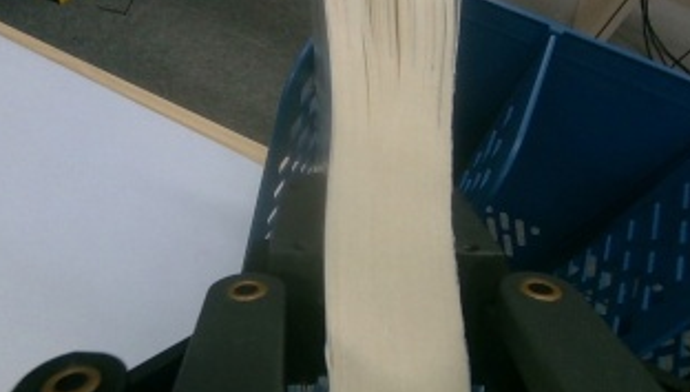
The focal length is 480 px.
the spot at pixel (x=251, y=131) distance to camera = 124 centimetres
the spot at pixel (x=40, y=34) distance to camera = 128 centimetres
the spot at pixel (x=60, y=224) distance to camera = 40 centimetres
